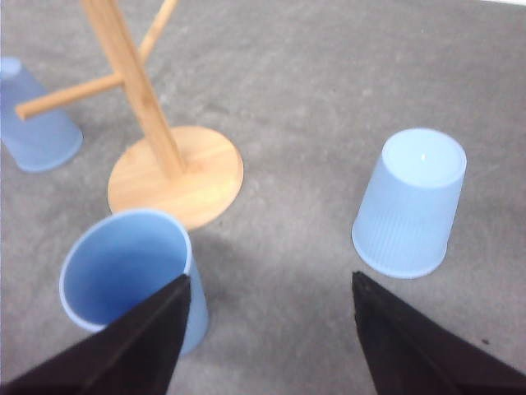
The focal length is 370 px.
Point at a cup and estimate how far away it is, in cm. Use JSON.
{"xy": [403, 225], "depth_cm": 28.1}
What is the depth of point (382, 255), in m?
0.32
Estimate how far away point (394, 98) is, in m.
0.47
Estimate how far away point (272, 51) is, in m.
0.56
